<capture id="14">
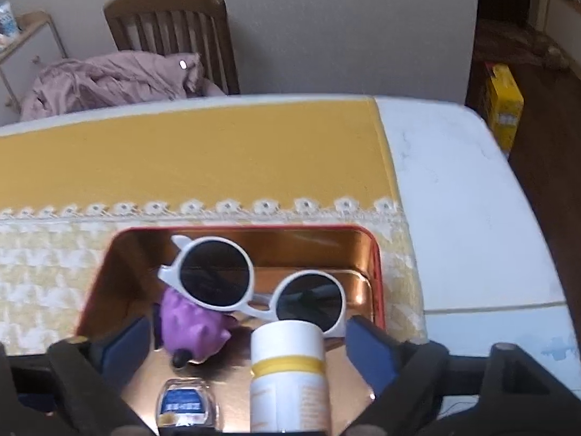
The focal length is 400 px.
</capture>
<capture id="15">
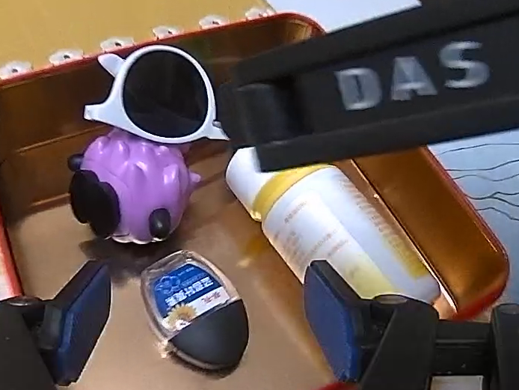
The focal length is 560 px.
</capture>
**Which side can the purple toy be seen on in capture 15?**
left

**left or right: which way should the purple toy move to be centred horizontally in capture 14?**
right

